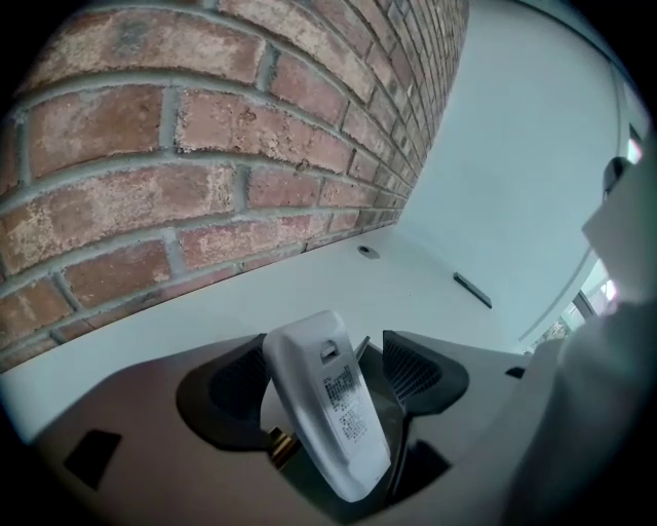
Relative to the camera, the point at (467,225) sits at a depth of 614 mm.
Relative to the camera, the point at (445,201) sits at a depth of 643 mm.
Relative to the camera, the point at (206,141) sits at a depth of 85 mm.
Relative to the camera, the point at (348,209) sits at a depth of 323 mm.
